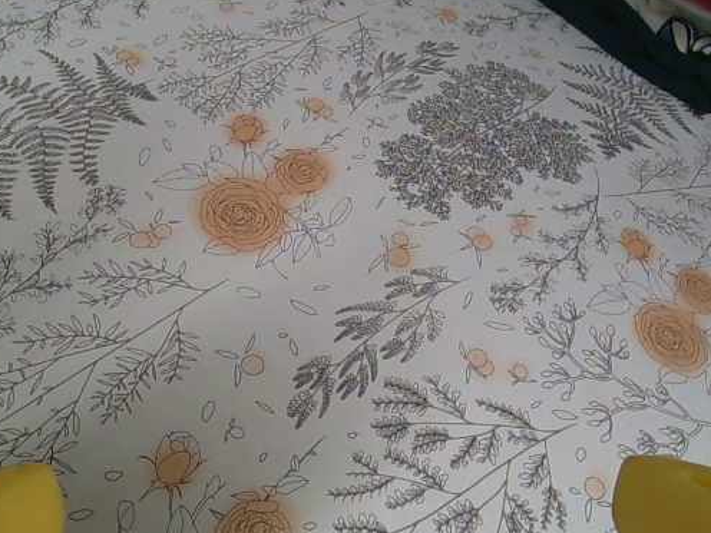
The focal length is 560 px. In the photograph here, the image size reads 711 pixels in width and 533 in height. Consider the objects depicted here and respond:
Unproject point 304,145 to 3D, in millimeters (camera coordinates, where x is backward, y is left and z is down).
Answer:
(-298, 27, -64)

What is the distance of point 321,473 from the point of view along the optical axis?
207 millimetres

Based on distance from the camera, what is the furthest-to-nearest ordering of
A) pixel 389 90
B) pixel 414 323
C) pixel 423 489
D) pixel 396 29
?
pixel 396 29
pixel 389 90
pixel 414 323
pixel 423 489

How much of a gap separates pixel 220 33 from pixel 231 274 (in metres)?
0.170

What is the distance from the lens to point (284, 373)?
22.6 cm

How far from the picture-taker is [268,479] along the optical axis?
0.201 metres

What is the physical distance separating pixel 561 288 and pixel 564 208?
56mm

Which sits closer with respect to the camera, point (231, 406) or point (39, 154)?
point (231, 406)

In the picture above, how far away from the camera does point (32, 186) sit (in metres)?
0.246

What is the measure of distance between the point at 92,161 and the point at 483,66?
251 mm

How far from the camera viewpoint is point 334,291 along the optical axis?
0.252 meters

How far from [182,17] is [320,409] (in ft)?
0.826

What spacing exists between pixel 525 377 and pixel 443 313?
4.6cm

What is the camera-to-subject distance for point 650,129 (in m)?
0.374

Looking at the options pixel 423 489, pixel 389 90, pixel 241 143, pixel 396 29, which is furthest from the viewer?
pixel 396 29

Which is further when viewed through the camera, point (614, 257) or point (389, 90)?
point (389, 90)

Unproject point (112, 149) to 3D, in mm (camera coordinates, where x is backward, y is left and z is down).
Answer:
(-268, 119, -57)

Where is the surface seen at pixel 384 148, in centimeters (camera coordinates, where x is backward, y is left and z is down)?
(-31.0, -1.6, -6.5)

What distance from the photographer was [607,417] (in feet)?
0.815

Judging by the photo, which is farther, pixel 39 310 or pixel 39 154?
pixel 39 154

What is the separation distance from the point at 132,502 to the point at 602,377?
20.6 centimetres

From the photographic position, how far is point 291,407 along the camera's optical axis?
21.8 centimetres

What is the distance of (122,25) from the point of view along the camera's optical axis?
12.54 inches
